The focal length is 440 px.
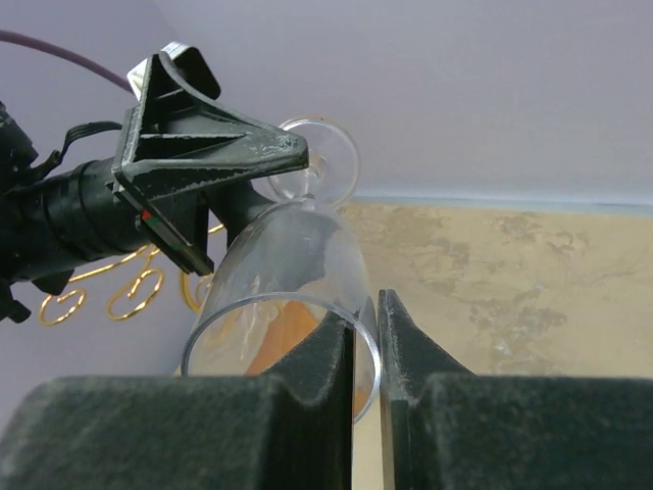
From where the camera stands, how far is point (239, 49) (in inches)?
29.60

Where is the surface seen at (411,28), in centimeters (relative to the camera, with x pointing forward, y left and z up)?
(57.1, -11.2, 28.2)

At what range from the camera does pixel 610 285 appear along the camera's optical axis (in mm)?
536

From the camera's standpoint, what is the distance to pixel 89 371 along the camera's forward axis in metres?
0.74

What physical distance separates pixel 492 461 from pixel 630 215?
699mm

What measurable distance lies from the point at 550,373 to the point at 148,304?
0.65m

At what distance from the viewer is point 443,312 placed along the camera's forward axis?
0.63 m

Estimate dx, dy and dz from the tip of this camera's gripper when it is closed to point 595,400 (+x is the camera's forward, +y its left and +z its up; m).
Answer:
(-0.117, -0.006, 0.006)

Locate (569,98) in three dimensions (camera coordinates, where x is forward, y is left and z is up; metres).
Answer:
(0.535, -0.310, 0.187)

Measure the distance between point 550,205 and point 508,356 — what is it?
0.872 ft

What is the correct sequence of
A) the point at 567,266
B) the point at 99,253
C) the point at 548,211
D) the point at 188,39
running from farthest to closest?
the point at 188,39 → the point at 548,211 → the point at 567,266 → the point at 99,253

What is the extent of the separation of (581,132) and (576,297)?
222mm

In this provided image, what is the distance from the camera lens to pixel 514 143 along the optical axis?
62.9 cm

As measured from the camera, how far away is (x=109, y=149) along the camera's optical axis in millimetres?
735

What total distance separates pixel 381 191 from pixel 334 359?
795mm

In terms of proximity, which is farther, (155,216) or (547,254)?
(547,254)

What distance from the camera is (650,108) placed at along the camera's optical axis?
0.49 metres

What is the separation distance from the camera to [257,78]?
2.580 feet

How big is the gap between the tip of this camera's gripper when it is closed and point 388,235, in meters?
0.64

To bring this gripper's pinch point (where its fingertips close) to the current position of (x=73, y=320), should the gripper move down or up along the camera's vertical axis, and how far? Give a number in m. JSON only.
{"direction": "down", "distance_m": 0.097}

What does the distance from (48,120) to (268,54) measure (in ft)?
1.09

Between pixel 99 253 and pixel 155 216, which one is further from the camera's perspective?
pixel 99 253

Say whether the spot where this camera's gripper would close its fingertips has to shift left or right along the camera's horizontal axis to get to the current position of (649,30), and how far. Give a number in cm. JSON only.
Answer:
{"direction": "right", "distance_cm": 32.8}

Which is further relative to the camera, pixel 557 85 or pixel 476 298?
pixel 476 298

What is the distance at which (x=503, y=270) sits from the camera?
625 mm

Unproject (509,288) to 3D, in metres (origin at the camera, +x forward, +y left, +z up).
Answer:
(0.602, -0.259, -0.061)

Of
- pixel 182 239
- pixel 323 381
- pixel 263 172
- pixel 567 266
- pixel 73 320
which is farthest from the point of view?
pixel 73 320
